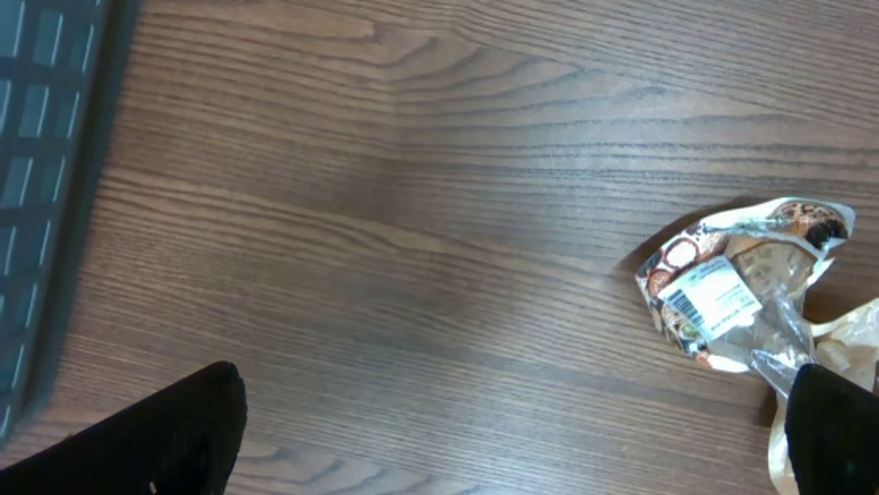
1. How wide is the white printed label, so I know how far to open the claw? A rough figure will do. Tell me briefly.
0.04 metres wide.
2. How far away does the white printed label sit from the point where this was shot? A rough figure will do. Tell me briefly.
I'd estimate 0.31 metres.
